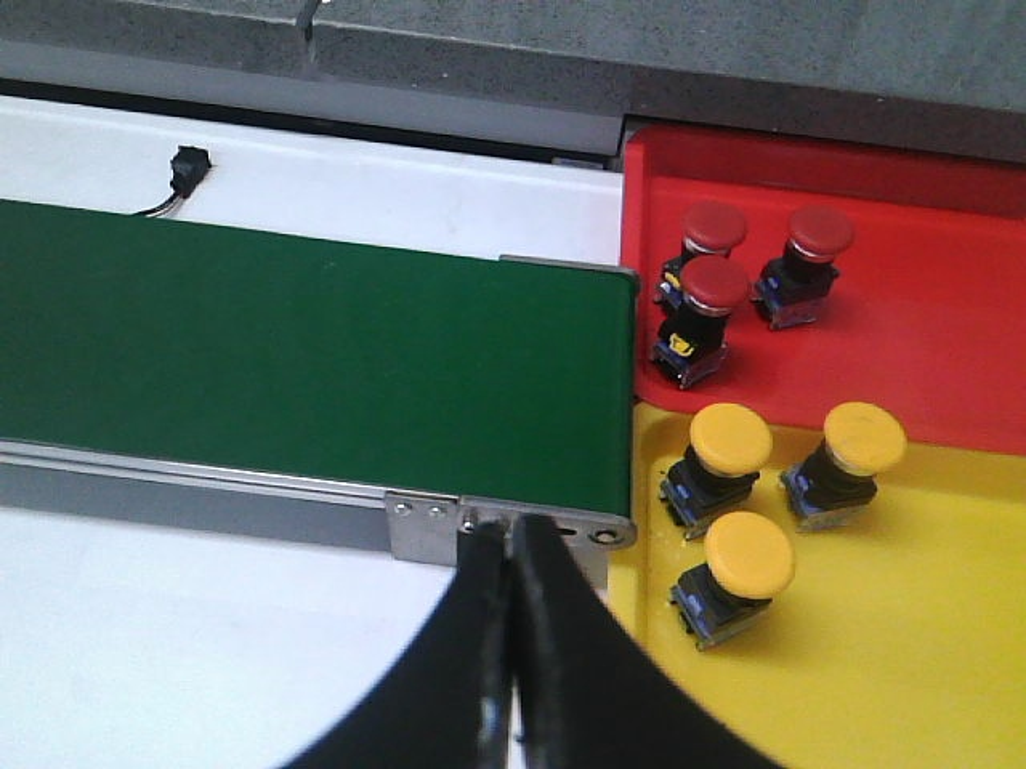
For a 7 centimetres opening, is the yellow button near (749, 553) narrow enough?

Yep

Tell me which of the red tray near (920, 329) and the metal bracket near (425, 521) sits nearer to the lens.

metal bracket

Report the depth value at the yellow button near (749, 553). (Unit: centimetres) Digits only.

33.3

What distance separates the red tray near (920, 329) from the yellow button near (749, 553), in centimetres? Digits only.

26.6

